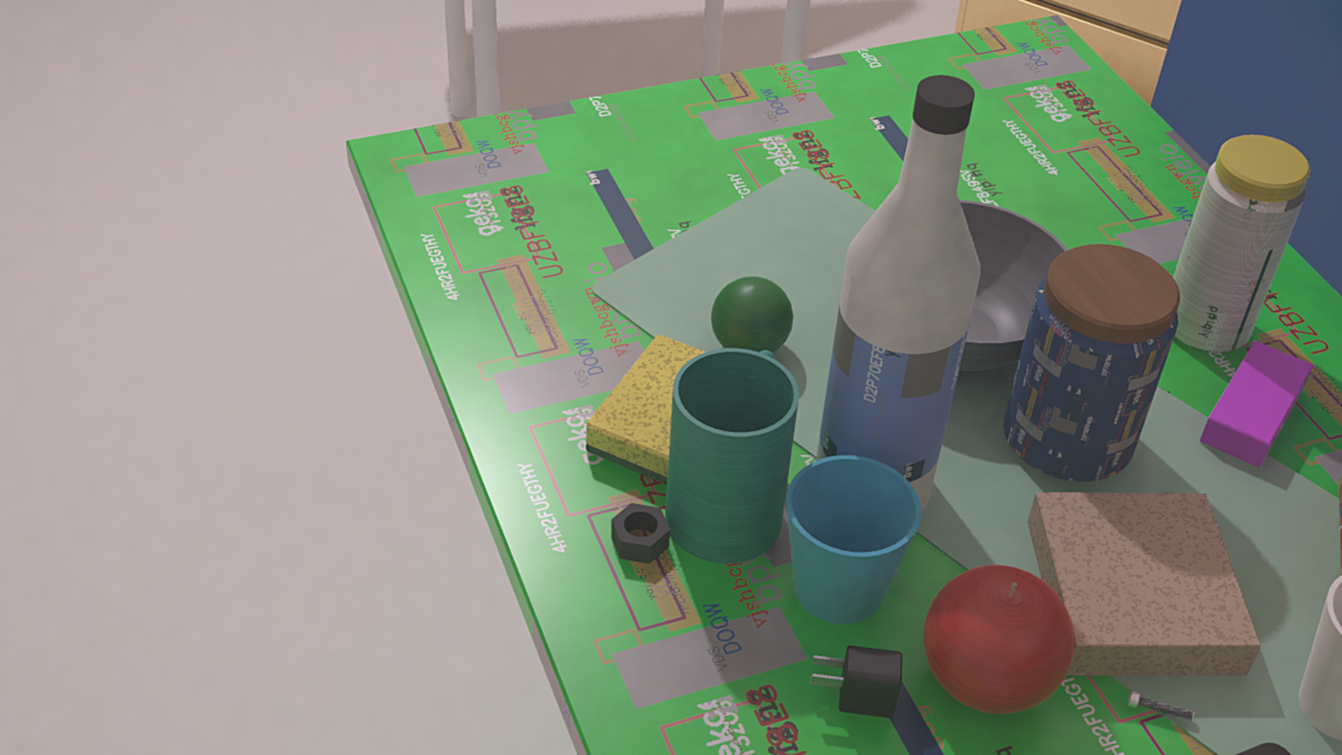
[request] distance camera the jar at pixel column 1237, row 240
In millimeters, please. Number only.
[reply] 1083
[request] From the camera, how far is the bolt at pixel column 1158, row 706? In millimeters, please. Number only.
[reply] 924
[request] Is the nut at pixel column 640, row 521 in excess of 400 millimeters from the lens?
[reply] Yes.
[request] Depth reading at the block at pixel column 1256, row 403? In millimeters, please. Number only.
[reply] 1084
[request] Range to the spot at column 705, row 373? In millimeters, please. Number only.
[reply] 978
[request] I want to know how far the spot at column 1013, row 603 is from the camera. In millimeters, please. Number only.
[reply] 886
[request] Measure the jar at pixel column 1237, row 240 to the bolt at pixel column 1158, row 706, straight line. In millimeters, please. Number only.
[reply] 337
